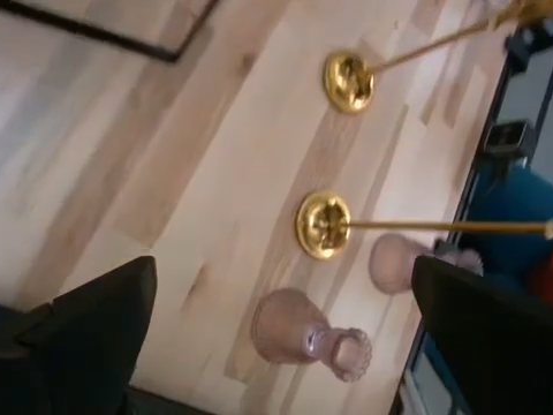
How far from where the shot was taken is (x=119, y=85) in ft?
0.927

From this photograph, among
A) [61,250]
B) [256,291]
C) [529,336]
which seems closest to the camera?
[529,336]

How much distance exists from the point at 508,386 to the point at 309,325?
0.770ft

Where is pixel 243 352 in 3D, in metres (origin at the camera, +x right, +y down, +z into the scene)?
(-0.031, 0.134, 0.344)

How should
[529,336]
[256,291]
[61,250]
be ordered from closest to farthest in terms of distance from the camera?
[529,336] < [61,250] < [256,291]

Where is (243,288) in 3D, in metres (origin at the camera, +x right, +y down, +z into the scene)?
(-0.031, 0.075, 0.343)

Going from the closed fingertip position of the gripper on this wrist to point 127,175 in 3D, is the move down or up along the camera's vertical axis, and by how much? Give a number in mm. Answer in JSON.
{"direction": "up", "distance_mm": 45}

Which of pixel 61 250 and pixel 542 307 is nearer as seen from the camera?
pixel 542 307

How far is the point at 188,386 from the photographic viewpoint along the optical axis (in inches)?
12.36

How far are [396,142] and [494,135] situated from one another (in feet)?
0.701

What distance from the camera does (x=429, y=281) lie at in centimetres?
10.1

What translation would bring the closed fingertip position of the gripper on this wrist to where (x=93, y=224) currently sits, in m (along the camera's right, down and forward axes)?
(-0.142, -0.007, 0.164)

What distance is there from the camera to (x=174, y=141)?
0.307 meters

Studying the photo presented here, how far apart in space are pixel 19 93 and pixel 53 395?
261mm

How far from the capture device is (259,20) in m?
0.350

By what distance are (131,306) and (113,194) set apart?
0.217m

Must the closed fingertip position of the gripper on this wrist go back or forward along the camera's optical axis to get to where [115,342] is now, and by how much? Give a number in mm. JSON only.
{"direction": "back", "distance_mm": 30}

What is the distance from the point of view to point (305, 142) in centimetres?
37.9

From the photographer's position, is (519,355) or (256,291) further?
(256,291)

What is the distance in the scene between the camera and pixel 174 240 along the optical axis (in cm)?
30.7

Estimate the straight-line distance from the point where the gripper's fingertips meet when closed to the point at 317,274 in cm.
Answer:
28.7

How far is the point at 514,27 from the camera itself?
607mm

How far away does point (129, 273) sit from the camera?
9.0 cm

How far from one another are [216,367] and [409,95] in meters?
0.377

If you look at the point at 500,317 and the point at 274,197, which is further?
the point at 274,197

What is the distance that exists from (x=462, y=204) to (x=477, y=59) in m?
0.208

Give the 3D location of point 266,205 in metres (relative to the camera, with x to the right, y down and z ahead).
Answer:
(-0.010, -0.001, 0.356)
